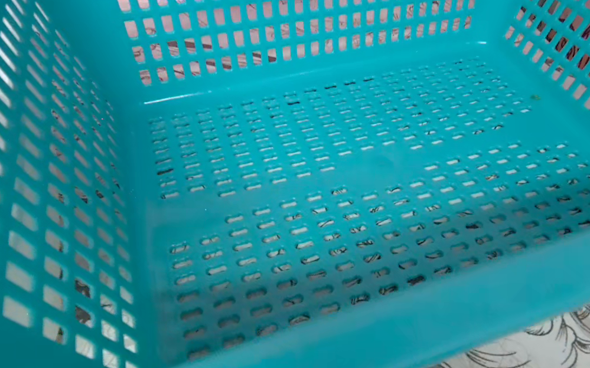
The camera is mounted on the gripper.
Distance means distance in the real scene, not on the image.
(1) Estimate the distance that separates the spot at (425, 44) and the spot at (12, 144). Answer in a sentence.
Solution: That's roughly 27.8 centimetres.
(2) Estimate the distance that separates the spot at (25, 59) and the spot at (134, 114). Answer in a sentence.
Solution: That's roughly 9.4 centimetres.
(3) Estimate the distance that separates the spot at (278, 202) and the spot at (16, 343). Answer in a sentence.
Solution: That's roughly 14.0 centimetres.
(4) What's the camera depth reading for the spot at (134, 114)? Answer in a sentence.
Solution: That's 26.2 centimetres.
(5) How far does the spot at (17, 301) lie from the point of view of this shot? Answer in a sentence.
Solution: It's roughly 10.2 centimetres from the lens.
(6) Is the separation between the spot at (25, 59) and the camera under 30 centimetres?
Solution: Yes
